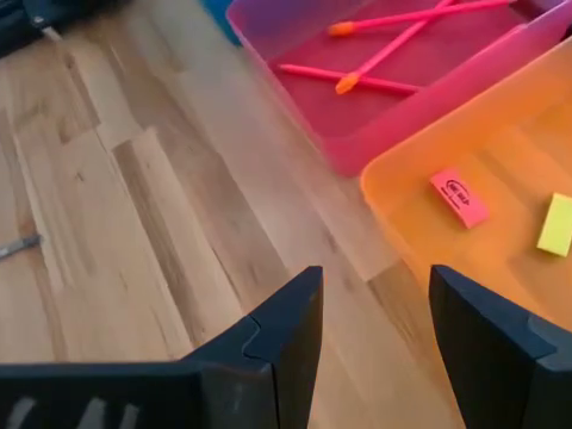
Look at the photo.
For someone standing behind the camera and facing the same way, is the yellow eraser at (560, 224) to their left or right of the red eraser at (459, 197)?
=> right
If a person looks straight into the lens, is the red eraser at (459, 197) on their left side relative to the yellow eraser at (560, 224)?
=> no
